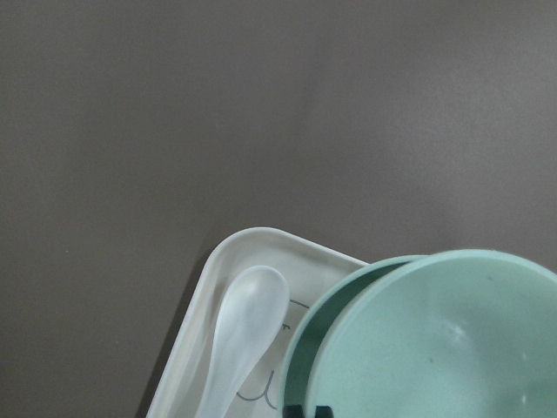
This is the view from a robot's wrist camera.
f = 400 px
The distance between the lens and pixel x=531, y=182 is 26.5 centimetres.
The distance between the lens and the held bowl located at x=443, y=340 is 20.6 centimetres.
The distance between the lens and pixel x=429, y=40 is 26.5 centimetres.
